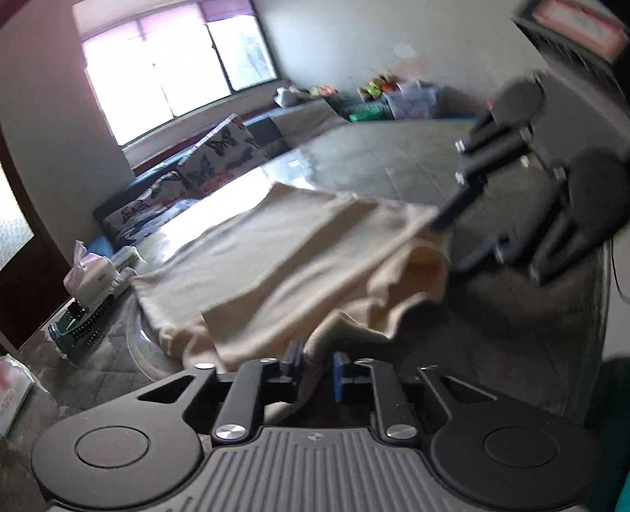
Prompt: I need to know: is the spot at 82,323 nearer the camera than the bin at 394,99 is? True or false?
Response: true

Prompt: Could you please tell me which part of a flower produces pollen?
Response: The anther, part of the stamen

Prompt: How far is it from the cream garment at 299,252 over to the round quilted table at 394,166?
Response: approx. 10 inches

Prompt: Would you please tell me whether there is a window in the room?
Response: Yes, there is a window in the room.

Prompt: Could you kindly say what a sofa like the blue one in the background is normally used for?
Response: It is normally used for sitting or relaxing on.

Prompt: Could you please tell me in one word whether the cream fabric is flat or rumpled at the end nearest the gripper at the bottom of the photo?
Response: Rumpled

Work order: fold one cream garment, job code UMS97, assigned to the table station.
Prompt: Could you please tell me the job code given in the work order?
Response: The job code is UMS97.

Prompt: What's the depth to the cream garment at 299,252?
Response: approx. 11 inches

